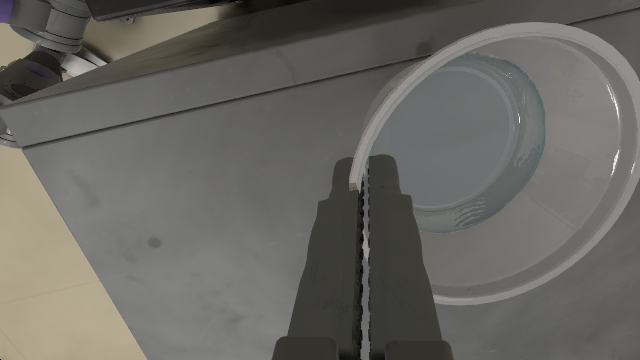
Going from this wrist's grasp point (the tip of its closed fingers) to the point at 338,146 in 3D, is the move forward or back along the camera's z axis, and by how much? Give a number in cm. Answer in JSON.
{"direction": "forward", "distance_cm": 7.1}

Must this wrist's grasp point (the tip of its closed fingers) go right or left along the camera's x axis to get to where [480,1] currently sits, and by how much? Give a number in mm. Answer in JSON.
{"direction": "right", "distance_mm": 70}

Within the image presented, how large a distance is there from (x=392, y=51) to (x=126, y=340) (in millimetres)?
1621

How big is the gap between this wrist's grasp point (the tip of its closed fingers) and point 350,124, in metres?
0.07

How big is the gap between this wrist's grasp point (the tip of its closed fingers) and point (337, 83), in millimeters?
77

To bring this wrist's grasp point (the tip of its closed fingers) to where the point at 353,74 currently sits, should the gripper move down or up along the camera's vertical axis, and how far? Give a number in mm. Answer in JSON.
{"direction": "up", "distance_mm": 59}

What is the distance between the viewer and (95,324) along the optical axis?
140.0cm

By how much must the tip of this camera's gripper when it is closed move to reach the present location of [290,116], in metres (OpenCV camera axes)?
(-0.038, -0.035, 0.059)

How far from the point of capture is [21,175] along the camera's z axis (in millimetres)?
1126

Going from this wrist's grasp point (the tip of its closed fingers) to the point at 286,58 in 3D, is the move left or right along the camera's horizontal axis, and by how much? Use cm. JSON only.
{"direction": "left", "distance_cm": 3.9}

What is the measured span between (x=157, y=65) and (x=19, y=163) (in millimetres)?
1175

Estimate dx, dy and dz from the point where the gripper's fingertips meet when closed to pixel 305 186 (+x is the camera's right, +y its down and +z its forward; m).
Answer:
(-0.030, 0.007, 0.080)

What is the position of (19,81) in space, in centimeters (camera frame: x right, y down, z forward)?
(-54.0, -17.7, 67.6)

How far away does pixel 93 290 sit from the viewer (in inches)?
52.51

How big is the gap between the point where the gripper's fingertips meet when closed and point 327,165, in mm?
78

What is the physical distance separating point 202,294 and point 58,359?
1.61 metres

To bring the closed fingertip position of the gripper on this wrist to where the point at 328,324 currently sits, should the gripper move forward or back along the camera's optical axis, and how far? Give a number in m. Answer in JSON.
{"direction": "back", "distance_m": 0.087}

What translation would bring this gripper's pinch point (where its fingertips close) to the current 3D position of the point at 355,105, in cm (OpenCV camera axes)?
(0.1, -4.2, 6.1)

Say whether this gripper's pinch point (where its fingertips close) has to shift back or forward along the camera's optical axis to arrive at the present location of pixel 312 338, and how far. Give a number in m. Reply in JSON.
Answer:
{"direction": "back", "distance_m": 0.092}

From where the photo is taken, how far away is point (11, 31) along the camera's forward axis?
963 millimetres
